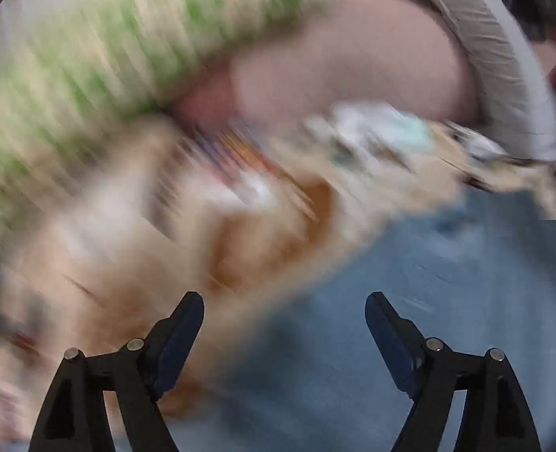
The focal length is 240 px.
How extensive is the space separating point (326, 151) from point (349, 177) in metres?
0.044

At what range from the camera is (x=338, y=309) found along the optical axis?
179mm

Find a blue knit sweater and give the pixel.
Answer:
[442, 295]

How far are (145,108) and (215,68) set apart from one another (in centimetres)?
9.2

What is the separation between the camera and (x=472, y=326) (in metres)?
0.168

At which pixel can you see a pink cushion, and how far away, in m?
(343, 56), 0.246 m

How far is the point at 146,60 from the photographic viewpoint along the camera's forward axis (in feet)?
0.496

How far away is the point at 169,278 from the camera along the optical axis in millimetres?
192

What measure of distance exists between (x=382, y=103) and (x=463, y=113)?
0.196 m

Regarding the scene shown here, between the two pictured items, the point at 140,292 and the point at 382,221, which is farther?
the point at 382,221

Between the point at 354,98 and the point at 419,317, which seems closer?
the point at 419,317

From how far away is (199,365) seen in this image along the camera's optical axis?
0.516 feet

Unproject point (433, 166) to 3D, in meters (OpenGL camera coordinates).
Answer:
(0.208, 0.082, -0.273)

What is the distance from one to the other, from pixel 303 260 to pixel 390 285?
79 mm

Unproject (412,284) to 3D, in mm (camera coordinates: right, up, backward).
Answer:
(119, -52, -188)

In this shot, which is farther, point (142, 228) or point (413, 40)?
point (413, 40)

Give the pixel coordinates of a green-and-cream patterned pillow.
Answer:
(104,37)

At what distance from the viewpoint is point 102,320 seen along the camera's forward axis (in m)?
0.162

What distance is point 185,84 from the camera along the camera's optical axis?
0.782ft

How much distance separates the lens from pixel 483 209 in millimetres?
240
